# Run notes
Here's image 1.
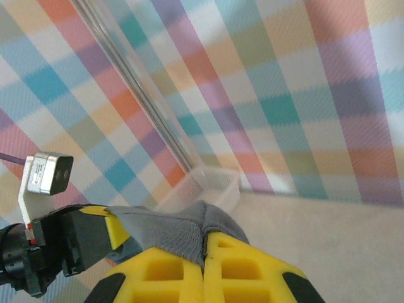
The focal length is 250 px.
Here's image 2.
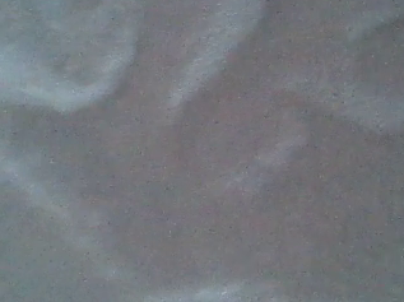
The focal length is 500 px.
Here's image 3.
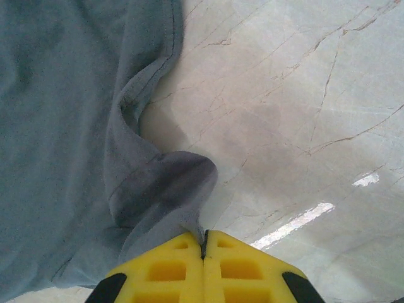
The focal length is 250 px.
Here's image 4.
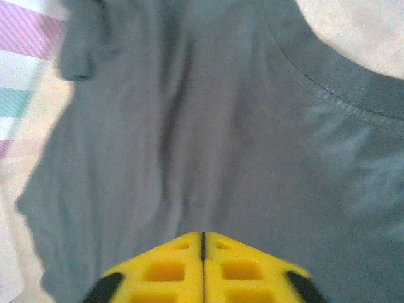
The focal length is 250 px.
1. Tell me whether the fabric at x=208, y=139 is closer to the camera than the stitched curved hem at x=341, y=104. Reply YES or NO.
NO
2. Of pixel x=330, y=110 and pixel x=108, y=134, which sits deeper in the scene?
pixel x=108, y=134
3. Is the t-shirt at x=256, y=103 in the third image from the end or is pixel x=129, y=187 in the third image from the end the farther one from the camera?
pixel x=129, y=187 in the third image from the end
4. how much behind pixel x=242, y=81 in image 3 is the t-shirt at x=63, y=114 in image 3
3.6 centimetres
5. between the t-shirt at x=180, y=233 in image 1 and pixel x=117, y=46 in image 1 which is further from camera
pixel x=117, y=46 in image 1
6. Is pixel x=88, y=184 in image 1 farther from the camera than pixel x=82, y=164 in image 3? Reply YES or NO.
YES
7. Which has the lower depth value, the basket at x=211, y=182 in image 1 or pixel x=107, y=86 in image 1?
pixel x=107, y=86 in image 1
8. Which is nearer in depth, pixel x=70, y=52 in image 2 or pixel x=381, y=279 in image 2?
pixel x=381, y=279 in image 2
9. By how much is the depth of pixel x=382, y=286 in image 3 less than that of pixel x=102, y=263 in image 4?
19.7 centimetres
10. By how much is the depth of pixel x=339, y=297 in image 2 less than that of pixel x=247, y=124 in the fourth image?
4.7 centimetres
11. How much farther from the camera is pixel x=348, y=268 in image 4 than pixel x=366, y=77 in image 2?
3.1 centimetres
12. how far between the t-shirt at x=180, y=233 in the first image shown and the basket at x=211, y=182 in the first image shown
92.6 centimetres
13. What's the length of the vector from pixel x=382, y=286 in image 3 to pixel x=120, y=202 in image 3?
20.1 centimetres
